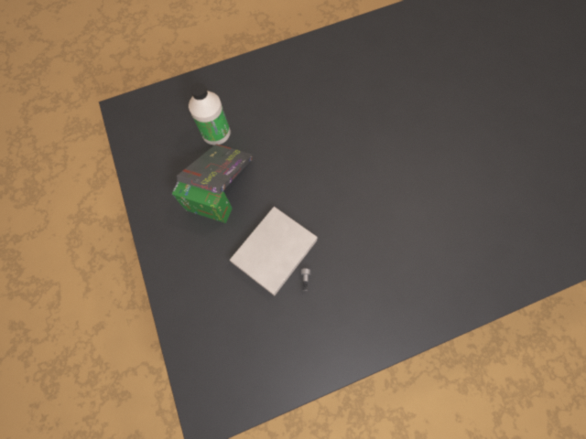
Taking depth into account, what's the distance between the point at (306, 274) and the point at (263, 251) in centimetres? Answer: ~9.5 centimeters
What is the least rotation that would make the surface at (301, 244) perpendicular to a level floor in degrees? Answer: ~90 degrees
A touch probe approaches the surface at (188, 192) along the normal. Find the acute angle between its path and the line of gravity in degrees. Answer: ~1 degree
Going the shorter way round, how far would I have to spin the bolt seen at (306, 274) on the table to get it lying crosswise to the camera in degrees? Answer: ~86 degrees
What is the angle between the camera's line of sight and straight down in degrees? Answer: ~20 degrees
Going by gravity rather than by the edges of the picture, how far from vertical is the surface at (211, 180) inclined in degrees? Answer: ~56 degrees
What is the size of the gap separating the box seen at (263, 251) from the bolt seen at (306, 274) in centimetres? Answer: ~1.2 centimeters
